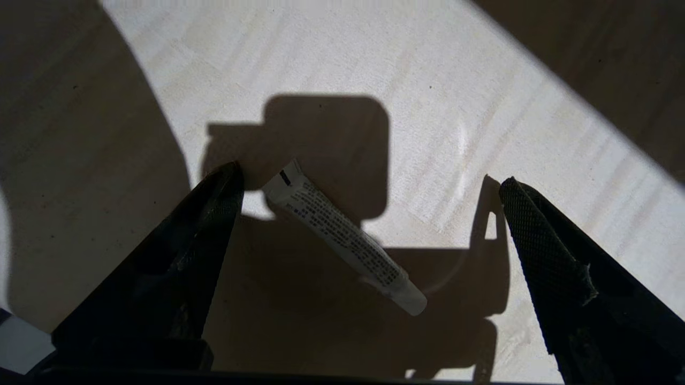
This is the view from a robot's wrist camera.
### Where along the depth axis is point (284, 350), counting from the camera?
about 0.138 meters

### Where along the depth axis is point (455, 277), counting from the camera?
about 0.142 meters

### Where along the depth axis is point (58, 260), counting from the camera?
about 0.126 meters

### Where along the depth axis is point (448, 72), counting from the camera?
about 0.133 meters

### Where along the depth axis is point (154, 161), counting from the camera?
about 0.126 meters

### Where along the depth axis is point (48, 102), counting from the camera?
about 0.120 meters

